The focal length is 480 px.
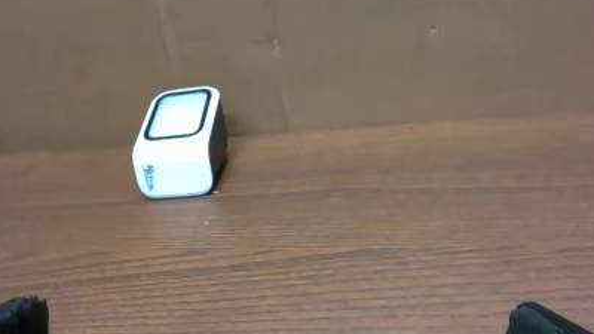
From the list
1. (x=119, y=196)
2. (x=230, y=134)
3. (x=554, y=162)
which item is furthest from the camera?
(x=230, y=134)

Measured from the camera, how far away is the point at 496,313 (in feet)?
1.069

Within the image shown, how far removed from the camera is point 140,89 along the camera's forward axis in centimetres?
67.1

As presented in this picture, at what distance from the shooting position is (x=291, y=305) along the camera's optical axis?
361mm

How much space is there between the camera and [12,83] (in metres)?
0.711

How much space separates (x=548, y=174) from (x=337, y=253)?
219 millimetres

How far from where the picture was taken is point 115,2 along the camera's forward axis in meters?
0.617

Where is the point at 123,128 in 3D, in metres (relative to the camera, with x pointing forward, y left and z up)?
(0.708, 0.259, 0.058)

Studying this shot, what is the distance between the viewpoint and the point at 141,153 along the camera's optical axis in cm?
51.8

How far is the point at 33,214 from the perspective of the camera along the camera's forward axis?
55.6 centimetres

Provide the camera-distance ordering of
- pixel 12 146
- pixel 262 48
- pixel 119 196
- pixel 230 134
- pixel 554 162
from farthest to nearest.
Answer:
pixel 12 146
pixel 230 134
pixel 262 48
pixel 119 196
pixel 554 162

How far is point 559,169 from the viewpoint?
0.466 metres

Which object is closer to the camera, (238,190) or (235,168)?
(238,190)

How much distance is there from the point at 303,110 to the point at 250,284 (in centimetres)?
30.4

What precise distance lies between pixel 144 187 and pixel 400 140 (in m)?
0.300

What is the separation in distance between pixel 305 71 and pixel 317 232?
25.0 centimetres

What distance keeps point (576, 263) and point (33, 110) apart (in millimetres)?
733

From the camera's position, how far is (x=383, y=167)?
1.716 ft

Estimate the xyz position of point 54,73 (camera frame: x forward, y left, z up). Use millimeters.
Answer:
(688, 358, 138)

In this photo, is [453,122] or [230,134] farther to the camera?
[230,134]

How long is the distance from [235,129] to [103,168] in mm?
187

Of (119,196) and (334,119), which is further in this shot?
(334,119)

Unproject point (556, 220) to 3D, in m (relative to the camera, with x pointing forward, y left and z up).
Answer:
(0.400, -0.210, -0.043)
